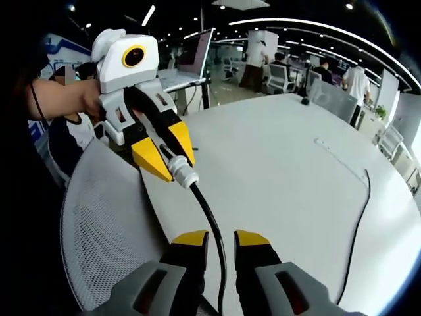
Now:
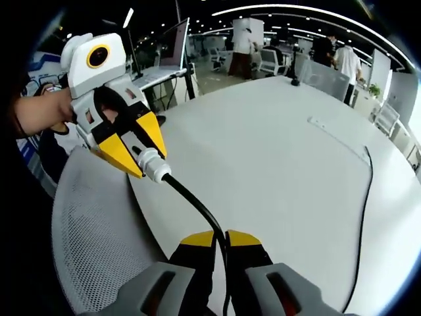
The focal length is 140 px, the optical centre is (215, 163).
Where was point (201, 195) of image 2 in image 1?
[213, 201]
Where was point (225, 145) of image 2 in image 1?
[238, 157]
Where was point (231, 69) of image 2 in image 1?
[242, 81]
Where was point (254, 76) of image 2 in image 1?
[265, 90]
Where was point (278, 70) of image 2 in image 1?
[287, 86]
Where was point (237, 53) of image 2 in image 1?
[249, 65]
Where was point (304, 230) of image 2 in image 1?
[303, 239]
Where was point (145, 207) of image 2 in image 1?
[157, 206]
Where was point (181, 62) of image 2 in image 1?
[201, 71]
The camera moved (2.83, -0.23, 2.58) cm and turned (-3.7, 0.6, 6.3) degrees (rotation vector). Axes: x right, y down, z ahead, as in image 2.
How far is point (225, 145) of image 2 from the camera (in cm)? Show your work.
Match in image 1: (238, 157)
Lens distortion: small
With the camera's turn undone = (238, 157) rotated by (3.7, -0.6, -6.3) degrees = (235, 146)
Disparity in x = 235 - 225 = 10 px
Pixels from centre = 235 - 215 = 20 px
Depth = (focal length · move right - pixels from centre · move ahead) / disparity = (140 · 2.83 - 20 · 2.58) / 10 = (396.2 - 51.6) / 10 = 344.6 / 10 = 34.5 cm
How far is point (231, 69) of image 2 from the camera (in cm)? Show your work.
Match in image 1: (242, 81)
Lens distortion: too large to triangulate
Depth by eye ≈ 300.2 cm
